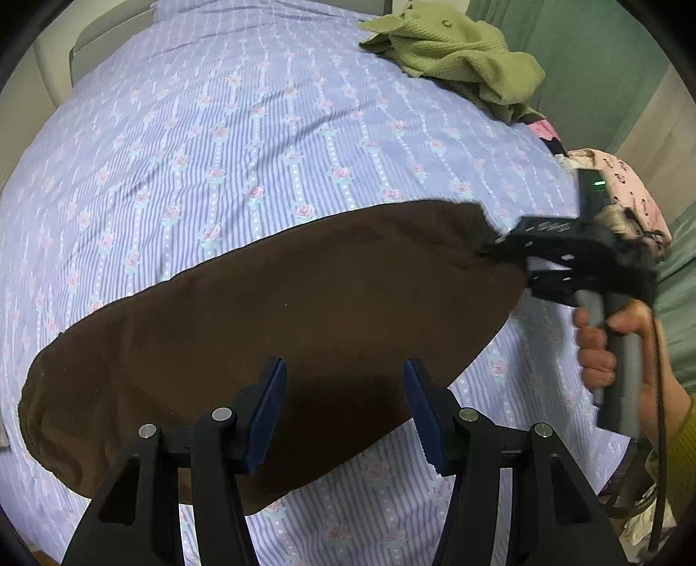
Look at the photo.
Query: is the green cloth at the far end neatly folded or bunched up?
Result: It's bunched up in a loose heap.
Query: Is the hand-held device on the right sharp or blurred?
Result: Blurred, likely from motion
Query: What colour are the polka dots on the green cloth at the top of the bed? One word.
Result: None
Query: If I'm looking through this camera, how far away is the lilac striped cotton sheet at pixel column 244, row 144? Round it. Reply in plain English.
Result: 29 centimetres or so.
